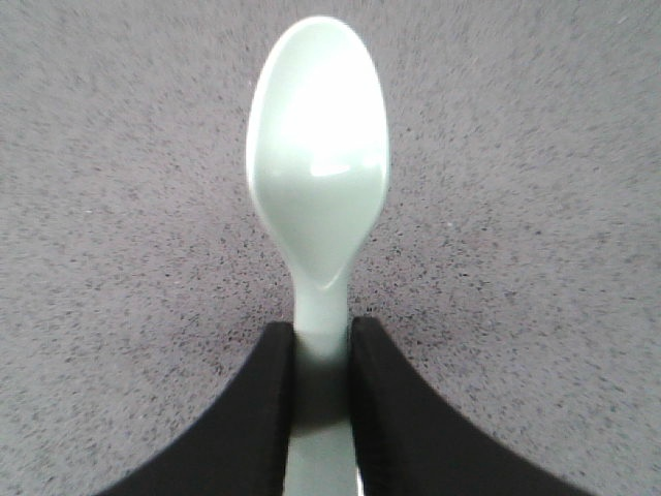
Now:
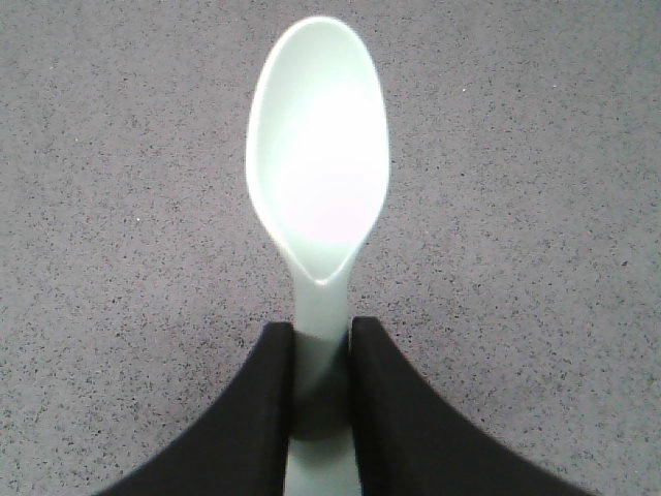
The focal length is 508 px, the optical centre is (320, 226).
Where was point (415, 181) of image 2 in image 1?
[436, 155]
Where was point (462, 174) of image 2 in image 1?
[495, 145]
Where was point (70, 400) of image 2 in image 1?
[16, 440]
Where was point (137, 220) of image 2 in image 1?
[88, 211]
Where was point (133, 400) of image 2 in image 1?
[90, 440]
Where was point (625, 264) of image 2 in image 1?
out of view
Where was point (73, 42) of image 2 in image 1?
out of view
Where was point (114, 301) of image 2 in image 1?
[62, 316]
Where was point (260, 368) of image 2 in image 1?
on the gripper
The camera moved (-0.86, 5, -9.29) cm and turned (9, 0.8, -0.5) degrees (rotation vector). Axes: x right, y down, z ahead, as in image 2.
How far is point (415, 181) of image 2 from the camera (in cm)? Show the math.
Same point in image 1: (436, 155)
Lens distortion: small
Corrected for the turn = (436, 155) rotated by (-9, -0.8, 0.5) degrees = (428, 236)
Shift in y = 236 - 181 = 55 px
Pixels from centre = 236 - 226 = 10 px
Depth = (focal length * move down - pixels from centre * move ahead) / shift = (508 * 5 - 10 * (-9.29)) / 55 = (2540 - (-92.9)) / 55 = 2632.9 / 55 = 47.9 cm
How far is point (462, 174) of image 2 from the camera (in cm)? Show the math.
Same point in image 1: (495, 145)
Lens distortion: small
Corrected for the turn = (495, 145) rotated by (-9, -0.8, 0.5) degrees = (485, 227)
Shift in y = 227 - 174 = 53 px
Pixels from centre = 227 - 226 = 1 px
Depth = (focal length * move down - pixels from centre * move ahead) / shift = (508 * 5 - 1 * (-9.29)) / 53 = (2540 - (-9.29)) / 53 = 2549.29 / 53 = 48.1 cm
